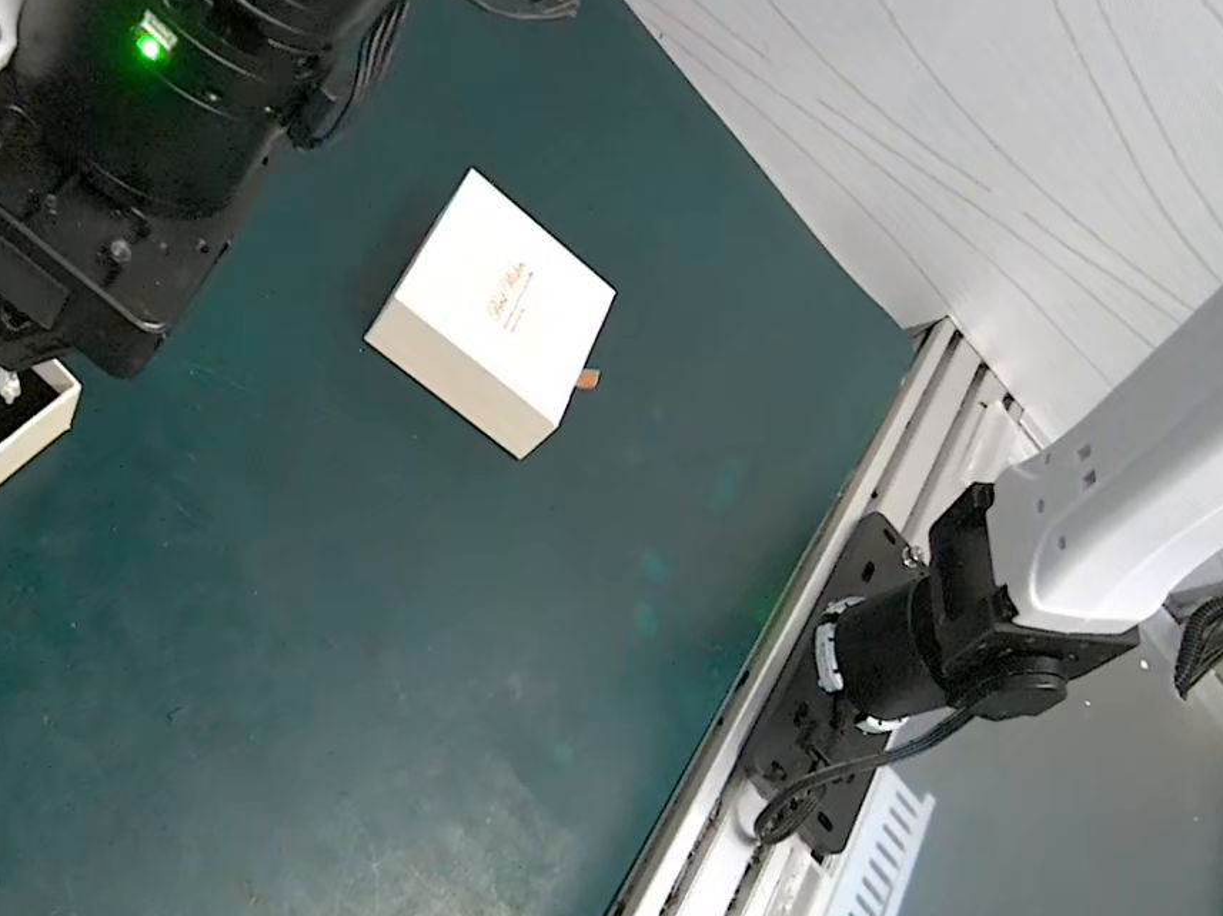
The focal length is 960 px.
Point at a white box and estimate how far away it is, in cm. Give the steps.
Pixel: (491, 318)
Edges: (417, 254), (578, 377)
Size in the image = √((578 − 417)² + (377 − 254)²) = 203 px
True size ≈ 8.9 cm
Depth = focal length × true size / size in the image = 960 × 8.9 / 203 = 42.1 cm
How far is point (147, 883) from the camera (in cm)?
32.8
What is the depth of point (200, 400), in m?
0.39
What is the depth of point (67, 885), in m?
0.32
